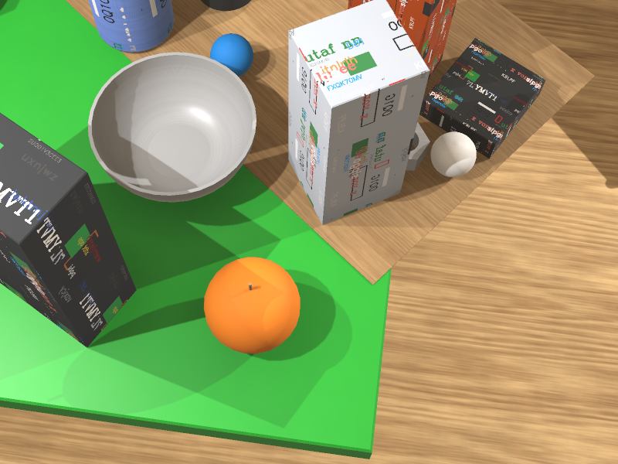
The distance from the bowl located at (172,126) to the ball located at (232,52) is 8.6 centimeters.
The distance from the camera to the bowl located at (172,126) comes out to 81.6 centimeters.
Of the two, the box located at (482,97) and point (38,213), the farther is the box located at (482,97).
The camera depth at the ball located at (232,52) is 81.2 centimeters.
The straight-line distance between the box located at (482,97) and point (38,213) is 42.7 centimeters.
